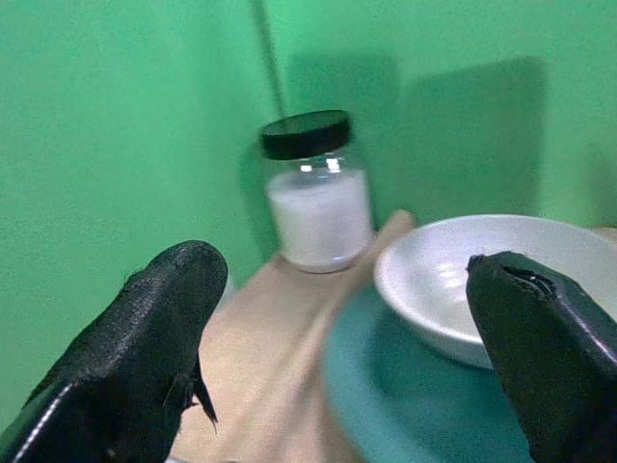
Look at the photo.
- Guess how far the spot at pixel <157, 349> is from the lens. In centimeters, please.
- 6.7cm
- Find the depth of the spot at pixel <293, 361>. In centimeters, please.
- 29.8cm
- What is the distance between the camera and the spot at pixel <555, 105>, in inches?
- 13.8in
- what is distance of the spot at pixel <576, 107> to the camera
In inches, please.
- 13.6in
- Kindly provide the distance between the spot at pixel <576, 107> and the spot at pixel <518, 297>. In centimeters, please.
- 35.1cm
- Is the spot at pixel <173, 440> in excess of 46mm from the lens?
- yes
